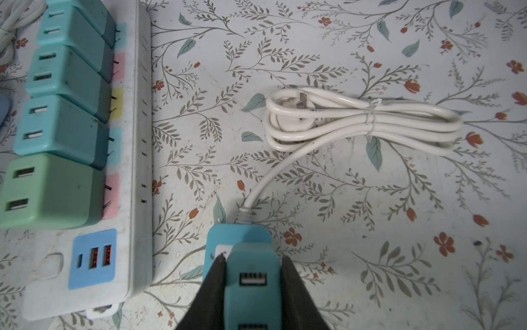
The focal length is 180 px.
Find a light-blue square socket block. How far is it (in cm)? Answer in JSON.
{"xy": [59, 129], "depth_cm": 12.4}
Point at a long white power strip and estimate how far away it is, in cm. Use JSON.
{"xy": [59, 292], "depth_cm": 13.2}
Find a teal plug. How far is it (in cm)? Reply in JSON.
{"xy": [66, 29], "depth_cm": 14.5}
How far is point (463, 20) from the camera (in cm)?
22.7
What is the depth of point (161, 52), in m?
0.234
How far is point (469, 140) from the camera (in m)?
0.182
